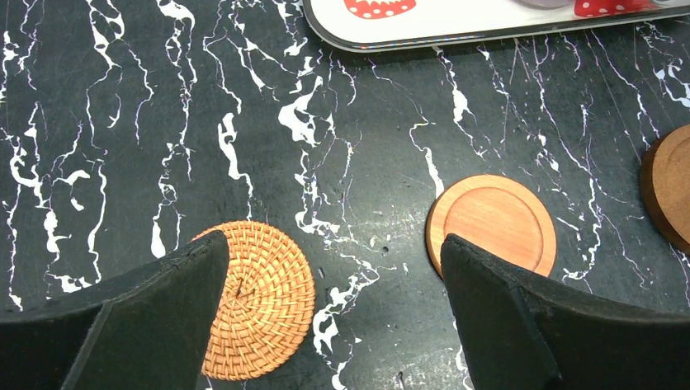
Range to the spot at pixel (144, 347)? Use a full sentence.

The depth of the spot at pixel (144, 347) is 8.4cm.

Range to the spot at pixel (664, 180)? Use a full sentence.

The depth of the spot at pixel (664, 180) is 25.9cm.

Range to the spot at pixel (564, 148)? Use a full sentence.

The depth of the spot at pixel (564, 148) is 27.3cm.

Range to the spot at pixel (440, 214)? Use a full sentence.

The depth of the spot at pixel (440, 214) is 24.6cm.

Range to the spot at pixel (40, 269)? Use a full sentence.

The depth of the spot at pixel (40, 269) is 22.8cm.

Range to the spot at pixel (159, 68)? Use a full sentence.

The depth of the spot at pixel (159, 68) is 27.1cm.

